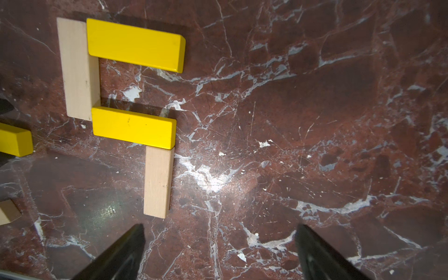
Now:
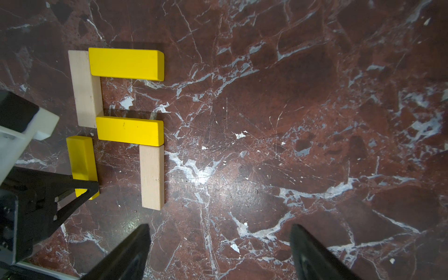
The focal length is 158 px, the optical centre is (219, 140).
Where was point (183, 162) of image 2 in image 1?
[195, 167]
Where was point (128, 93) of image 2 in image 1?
[134, 82]
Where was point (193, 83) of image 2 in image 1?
[218, 80]
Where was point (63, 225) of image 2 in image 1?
[39, 228]
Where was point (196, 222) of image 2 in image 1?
[203, 231]
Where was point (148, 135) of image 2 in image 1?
[159, 136]
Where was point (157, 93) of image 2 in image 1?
[172, 86]
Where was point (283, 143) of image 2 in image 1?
[308, 156]
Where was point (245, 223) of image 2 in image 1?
[256, 234]
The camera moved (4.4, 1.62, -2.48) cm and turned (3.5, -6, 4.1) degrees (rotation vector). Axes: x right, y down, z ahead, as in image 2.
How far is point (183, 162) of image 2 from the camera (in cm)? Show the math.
In image 1: (195, 167)
Lens distortion: small
Without the rotation = (195, 167) rotated by (-3.5, 6, -4.1) degrees = (214, 178)
Shift in x = 214 − 183 = 31 px
Pixels from centre = 214 − 219 = -5 px
Depth = (focal length × move right − pixels from centre × move ahead) / shift = (158 × 4.4 − (-5) × (-2.48)) / 31 = (695.2 − 12.4) / 31 = 682.8 / 31 = 22.0 cm
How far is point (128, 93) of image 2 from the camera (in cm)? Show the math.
In image 1: (134, 82)
Lens distortion: small
Without the rotation = (134, 82) rotated by (-3.5, 6, -4.1) degrees = (152, 100)
Shift in x = 152 − 128 = 24 px
Pixels from centre = 152 − 219 = -67 px
Depth = (focal length × move right − pixels from centre × move ahead) / shift = (158 × 4.4 − (-67) × (-2.48)) / 24 = (695.2 − 166.16) / 24 = 529.04 / 24 = 22.0 cm
